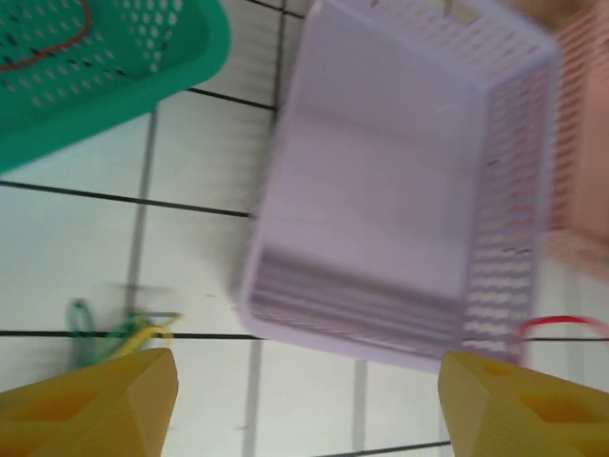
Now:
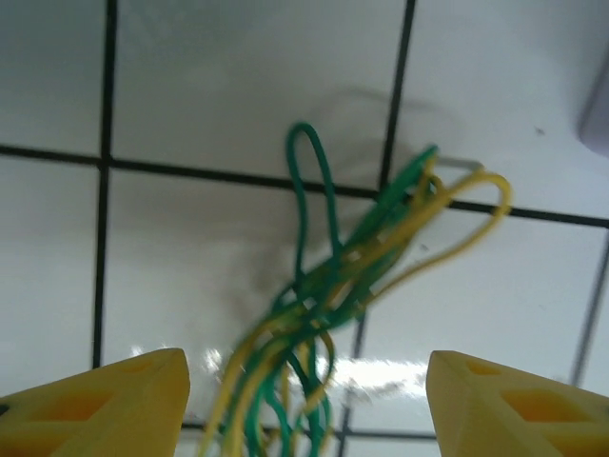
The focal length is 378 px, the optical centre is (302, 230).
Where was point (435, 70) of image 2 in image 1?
[150, 271]
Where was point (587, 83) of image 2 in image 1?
[229, 271]
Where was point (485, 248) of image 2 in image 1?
[186, 356]
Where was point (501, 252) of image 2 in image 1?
[195, 357]
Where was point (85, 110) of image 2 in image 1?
out of view
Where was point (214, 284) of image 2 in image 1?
hidden
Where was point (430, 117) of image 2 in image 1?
[149, 293]
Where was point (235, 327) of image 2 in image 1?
hidden
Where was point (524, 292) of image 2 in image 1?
[211, 378]
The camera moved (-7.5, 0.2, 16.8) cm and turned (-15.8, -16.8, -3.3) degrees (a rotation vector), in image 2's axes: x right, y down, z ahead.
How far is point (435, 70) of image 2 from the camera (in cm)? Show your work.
Same point in image 1: (150, 271)
Lens distortion: small
With the camera's turn undone = (150, 271) rotated by (15.8, 16.8, 3.3) degrees = (269, 161)
Disparity in x = 269 - 435 = -166 px
Pixels from centre = 269 - 302 = -33 px
Depth = (focal length * move right - pixels from centre * move ahead) / disparity = (378 * (-7.5) - (-33) * 16.8) / (-166) = (-2835 - (-554.4)) / (-166) = -2280.6 / (-166) = 13.7 cm
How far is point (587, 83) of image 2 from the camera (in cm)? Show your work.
Same point in image 1: (229, 271)
Lens distortion: small
With the camera's turn undone = (229, 271) rotated by (15.8, 16.8, 3.3) degrees = (342, 164)
Disparity in x = 342 - 587 = -245 px
Pixels from centre = 342 - 302 = 40 px
Depth = (focal length * move right - pixels from centre * move ahead) / disparity = (378 * (-7.5) - 40 * 16.8) / (-245) = (-2835 - 672) / (-245) = -3507 / (-245) = 14.3 cm
